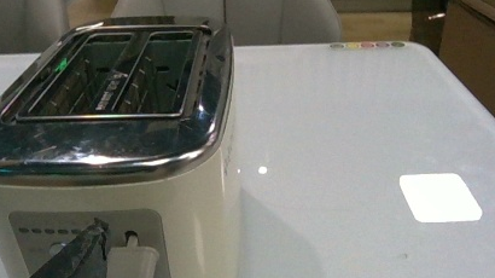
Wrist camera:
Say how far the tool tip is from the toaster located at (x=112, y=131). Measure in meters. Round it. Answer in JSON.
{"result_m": 0.19}
